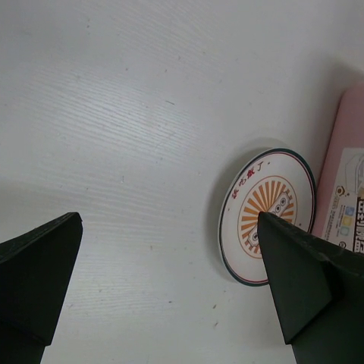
Query: How far off is the loose plate seen at (256, 199) from the hand's fingertips? Reply in plain English.
Result: About 24.4 cm straight-line.
